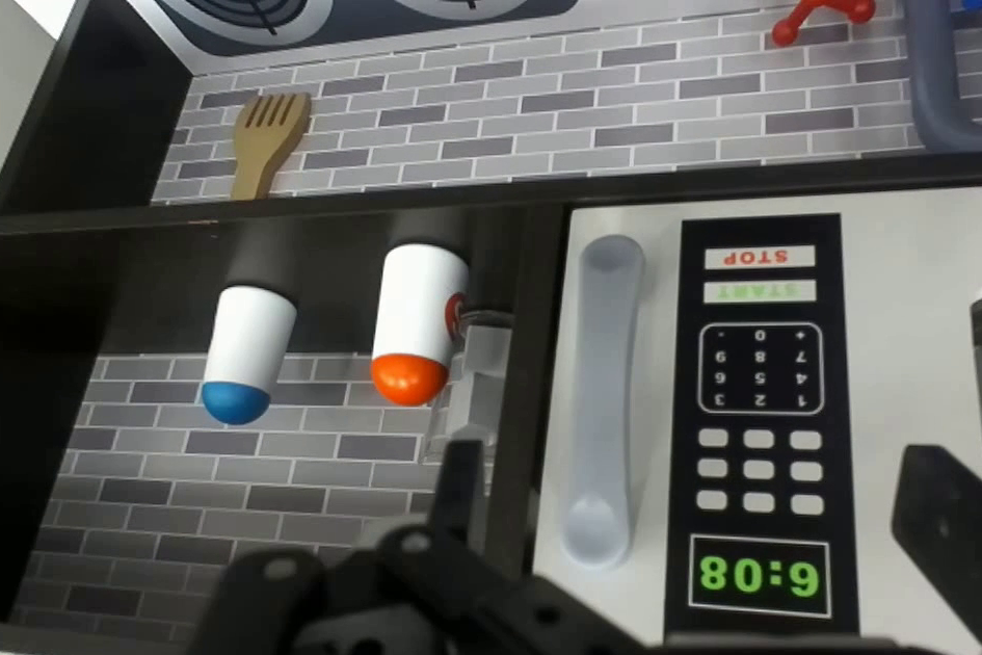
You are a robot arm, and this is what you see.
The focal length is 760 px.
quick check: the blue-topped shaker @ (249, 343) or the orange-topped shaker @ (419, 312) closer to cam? orange-topped shaker
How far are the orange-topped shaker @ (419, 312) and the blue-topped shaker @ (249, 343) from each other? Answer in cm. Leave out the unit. 9.6
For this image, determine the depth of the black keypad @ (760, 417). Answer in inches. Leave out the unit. 8.5
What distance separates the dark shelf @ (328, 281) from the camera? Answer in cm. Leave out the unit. 32.4
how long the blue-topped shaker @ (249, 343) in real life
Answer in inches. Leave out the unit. 2.4
